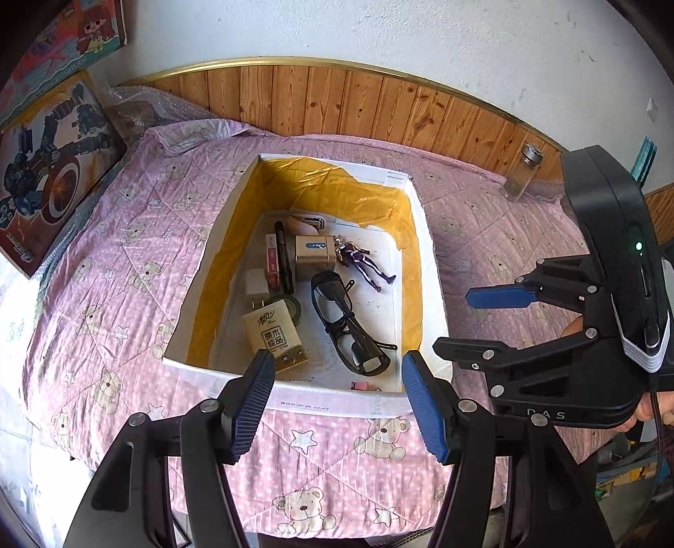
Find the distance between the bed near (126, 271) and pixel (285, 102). 21.6in
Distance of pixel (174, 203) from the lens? 17.2in
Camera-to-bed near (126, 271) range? 12.9in
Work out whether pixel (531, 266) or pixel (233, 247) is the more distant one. pixel (531, 266)
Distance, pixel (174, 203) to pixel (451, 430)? 21.7in
